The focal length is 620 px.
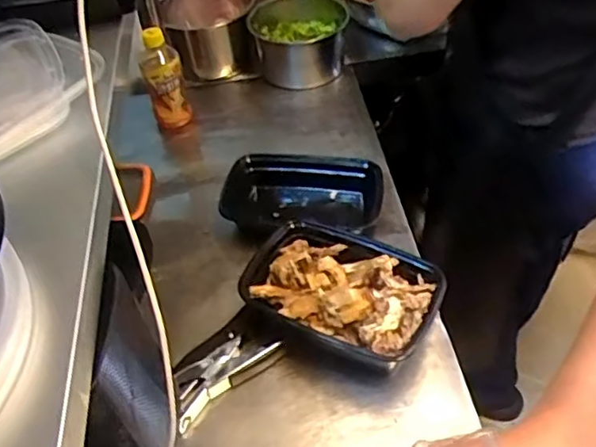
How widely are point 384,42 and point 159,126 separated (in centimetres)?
45.5

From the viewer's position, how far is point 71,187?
1.692 ft

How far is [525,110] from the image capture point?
2.653 feet

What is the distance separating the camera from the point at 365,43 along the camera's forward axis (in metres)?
1.174

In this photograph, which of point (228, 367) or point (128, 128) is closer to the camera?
point (228, 367)

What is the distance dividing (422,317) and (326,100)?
1.719ft

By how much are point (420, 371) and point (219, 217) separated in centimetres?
36.1

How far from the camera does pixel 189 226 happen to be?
0.879 m

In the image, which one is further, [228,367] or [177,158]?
[177,158]

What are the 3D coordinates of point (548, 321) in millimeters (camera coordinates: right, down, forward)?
(614, 239, 1525)

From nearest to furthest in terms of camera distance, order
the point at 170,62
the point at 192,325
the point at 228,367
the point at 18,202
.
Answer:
the point at 18,202 < the point at 228,367 < the point at 192,325 < the point at 170,62

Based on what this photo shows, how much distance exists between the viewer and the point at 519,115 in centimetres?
81.5

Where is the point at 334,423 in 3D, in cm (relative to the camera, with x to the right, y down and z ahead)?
(3.8, 20.9, 65.1)

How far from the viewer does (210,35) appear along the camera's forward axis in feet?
3.499

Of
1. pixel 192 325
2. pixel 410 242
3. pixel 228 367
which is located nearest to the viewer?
pixel 228 367

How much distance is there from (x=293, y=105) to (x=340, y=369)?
52.1 centimetres

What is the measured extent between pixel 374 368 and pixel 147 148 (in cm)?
54.3

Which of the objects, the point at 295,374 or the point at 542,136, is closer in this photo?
the point at 295,374

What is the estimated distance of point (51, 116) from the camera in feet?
1.760

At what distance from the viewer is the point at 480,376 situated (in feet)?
4.646

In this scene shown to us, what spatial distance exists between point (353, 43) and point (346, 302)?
0.649m

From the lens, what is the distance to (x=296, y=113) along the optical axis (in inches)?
40.90

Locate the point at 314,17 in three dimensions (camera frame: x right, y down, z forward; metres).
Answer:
(0.030, -0.386, 1.165)
